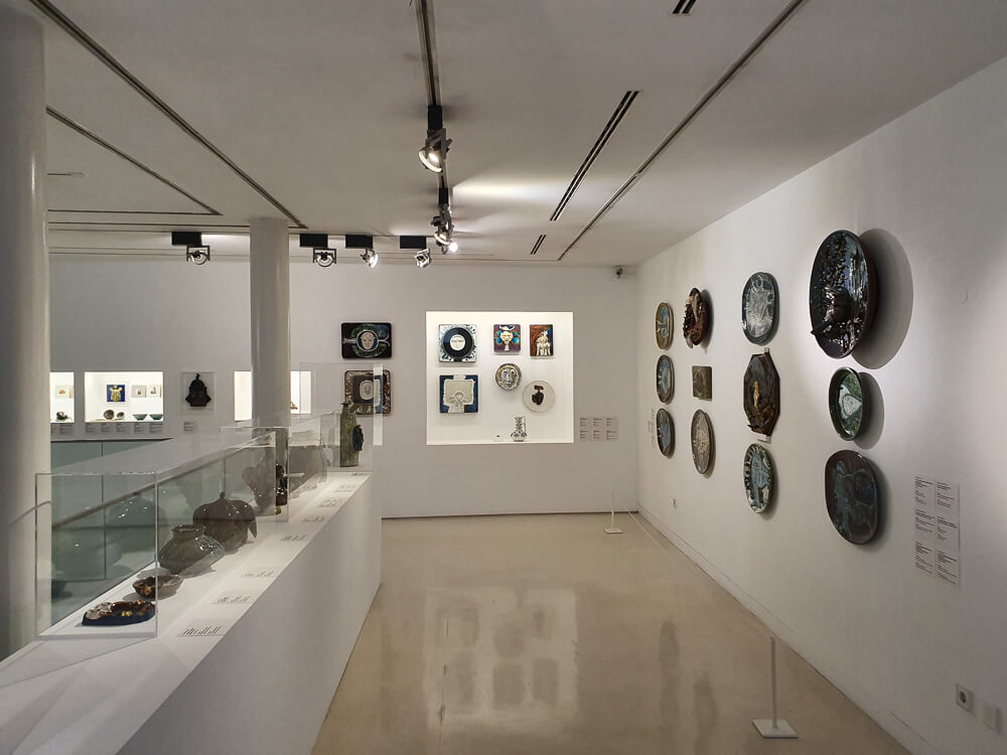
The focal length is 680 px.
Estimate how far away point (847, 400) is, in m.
3.54
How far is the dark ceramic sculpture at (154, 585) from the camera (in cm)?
233.3
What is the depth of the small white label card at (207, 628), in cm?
209.2
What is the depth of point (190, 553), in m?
2.50
